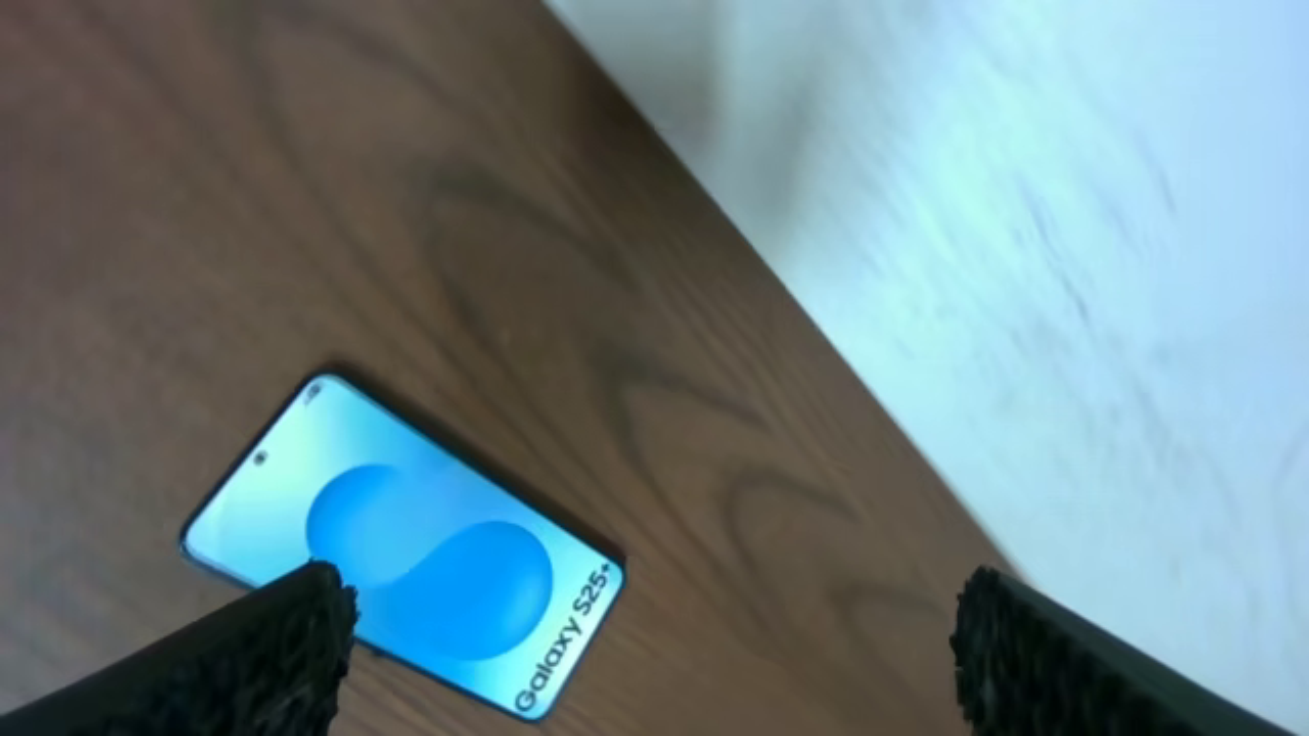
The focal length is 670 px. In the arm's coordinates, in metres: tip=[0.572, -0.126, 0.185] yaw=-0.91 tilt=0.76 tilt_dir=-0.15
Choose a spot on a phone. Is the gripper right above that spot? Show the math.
Phone: pixel (455, 569)
Where the gripper would land: (379, 474)
Offset right in the picture ~ 0.029 m
Offset up in the picture ~ -0.038 m
Picture right, in the arm's axes = (cos(yaw), sin(yaw)) = (cos(-0.91), sin(-0.91)) = (0.614, -0.790)
Picture up, in the arm's axes = (-sin(yaw), cos(yaw)) = (0.790, 0.614)
Move = offset right * picture right + offset up * picture up = 0.029 * (0.614, -0.790) + (-0.038) * (0.790, 0.614) = (-0.012, -0.046) m
Target = tip + move = (0.572, -0.126) + (-0.012, -0.046) = (0.560, -0.172) m
Length of the move = sqrt((-0.012)**2 + (-0.046)**2) = 0.048 m
Lined up (within 0.02 m)? 0.048 >= 0.02, so no
